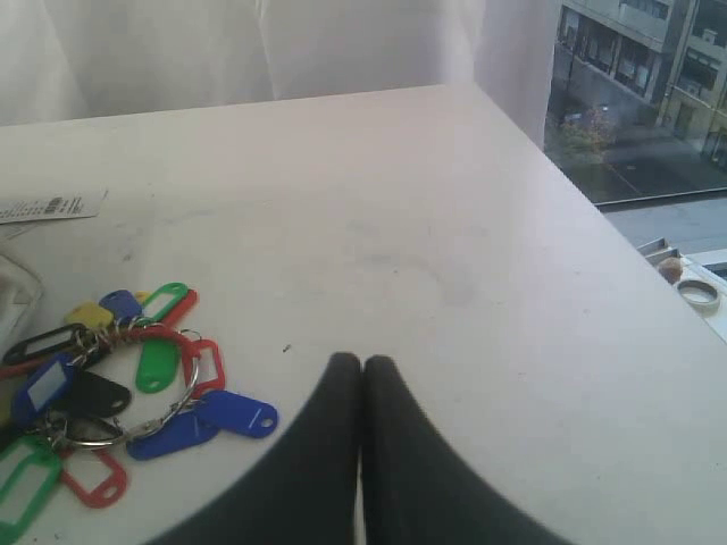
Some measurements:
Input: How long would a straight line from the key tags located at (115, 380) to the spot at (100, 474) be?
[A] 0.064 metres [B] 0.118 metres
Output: [A]
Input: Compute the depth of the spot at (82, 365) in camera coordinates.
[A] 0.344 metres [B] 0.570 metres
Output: [A]
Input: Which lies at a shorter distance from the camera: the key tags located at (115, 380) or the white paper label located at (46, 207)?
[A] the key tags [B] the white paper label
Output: [A]
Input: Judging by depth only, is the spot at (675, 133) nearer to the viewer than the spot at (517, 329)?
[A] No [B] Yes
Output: [A]
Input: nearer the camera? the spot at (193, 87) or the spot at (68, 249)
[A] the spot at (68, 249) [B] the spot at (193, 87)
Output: [A]
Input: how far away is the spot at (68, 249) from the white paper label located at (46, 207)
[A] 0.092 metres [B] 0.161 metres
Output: [A]
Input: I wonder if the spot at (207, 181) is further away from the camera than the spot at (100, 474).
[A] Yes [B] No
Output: [A]
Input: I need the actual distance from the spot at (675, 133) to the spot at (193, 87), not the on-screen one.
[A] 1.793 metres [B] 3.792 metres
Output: [A]
